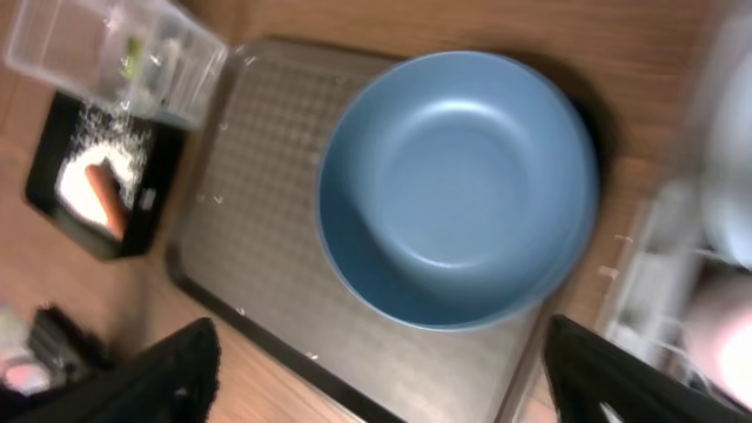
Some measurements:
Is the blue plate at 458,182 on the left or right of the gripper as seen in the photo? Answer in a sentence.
Compared with the jaws, the blue plate at 458,182 is off to the right.
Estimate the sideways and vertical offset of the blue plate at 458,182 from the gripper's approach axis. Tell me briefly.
Move 0.069 m to the right and 0.039 m down.
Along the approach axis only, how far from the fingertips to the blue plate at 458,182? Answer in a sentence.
In the gripper's forward direction, the gap from the tips to the blue plate at 458,182 measures 0.224 m.
